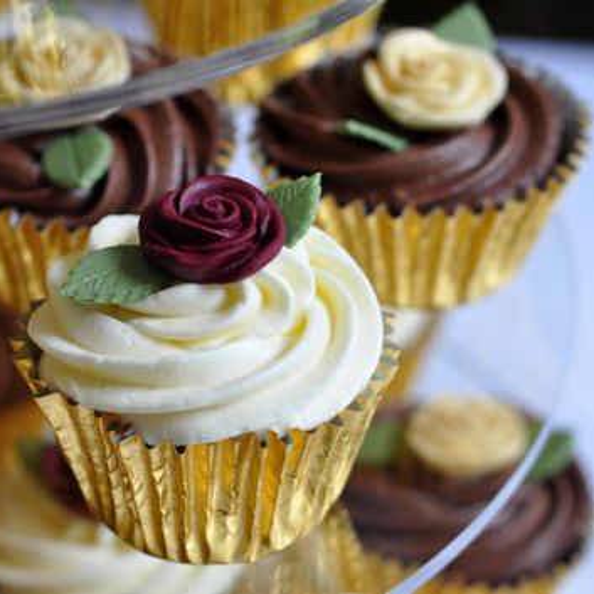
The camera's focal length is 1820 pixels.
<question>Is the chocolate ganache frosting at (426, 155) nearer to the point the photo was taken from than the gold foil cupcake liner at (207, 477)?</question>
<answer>No.</answer>
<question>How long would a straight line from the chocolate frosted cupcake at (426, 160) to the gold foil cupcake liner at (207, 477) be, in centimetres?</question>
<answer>12 centimetres.</answer>
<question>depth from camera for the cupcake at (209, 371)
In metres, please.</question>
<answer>0.33 metres.</answer>
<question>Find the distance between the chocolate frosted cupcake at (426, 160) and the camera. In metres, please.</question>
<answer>0.42 metres.</answer>
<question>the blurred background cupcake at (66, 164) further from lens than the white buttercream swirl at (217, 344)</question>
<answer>Yes.</answer>
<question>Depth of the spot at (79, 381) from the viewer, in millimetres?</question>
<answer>332 millimetres.</answer>
